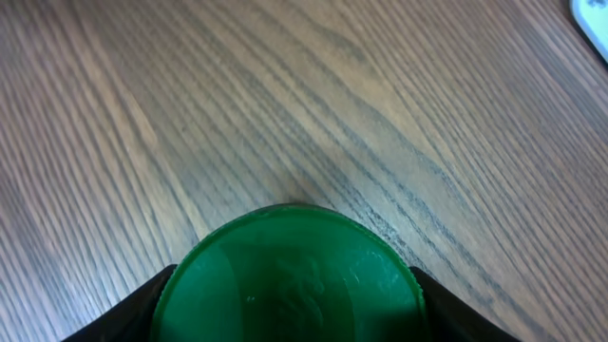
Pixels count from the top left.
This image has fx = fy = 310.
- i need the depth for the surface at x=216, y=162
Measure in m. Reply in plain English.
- From the lens, the surface at x=216, y=162 is about 0.159 metres away.
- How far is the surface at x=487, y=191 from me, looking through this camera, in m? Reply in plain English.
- The surface at x=487, y=191 has a depth from the camera of 0.159 metres.
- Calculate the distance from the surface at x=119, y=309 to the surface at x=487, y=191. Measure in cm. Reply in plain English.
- The straight-line distance between the surface at x=119, y=309 and the surface at x=487, y=191 is 16.6 centimetres.
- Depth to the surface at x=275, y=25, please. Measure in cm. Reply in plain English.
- The surface at x=275, y=25 has a depth from the camera of 17.0 centimetres.
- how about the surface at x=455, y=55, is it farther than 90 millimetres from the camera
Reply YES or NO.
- YES.
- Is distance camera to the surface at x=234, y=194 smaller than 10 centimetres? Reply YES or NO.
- NO.
